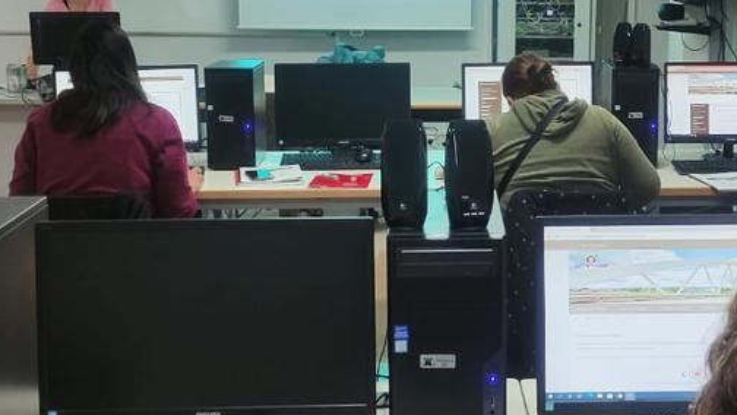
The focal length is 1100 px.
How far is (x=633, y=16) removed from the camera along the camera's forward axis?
24.2 feet

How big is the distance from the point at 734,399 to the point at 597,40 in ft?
22.9

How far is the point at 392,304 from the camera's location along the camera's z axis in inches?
64.8

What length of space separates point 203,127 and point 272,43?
2.58m

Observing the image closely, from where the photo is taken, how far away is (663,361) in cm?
171

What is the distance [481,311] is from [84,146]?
5.96 ft

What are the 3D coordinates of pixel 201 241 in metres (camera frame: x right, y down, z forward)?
(-0.26, 0.05, 1.73)

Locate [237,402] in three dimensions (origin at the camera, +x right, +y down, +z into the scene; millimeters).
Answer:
(-206, 308, 1756)

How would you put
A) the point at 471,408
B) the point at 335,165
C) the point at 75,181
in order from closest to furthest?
the point at 471,408 < the point at 75,181 < the point at 335,165

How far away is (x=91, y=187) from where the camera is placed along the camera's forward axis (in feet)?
10.4

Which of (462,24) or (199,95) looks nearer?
(199,95)

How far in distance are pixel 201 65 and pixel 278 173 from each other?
311 centimetres

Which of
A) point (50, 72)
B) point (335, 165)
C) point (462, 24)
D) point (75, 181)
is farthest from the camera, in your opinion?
point (462, 24)

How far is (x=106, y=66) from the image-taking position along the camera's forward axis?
314 cm

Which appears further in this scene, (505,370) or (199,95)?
(199,95)

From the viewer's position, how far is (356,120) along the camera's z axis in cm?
461

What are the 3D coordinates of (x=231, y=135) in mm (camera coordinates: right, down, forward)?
(-545, -290, 4435)

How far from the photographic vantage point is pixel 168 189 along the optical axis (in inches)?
129

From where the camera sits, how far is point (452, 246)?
164 centimetres

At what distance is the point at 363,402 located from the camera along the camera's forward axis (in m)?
1.75

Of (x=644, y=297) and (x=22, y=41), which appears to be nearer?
(x=644, y=297)

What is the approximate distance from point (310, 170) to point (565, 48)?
3451 mm

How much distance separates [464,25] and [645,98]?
9.62ft
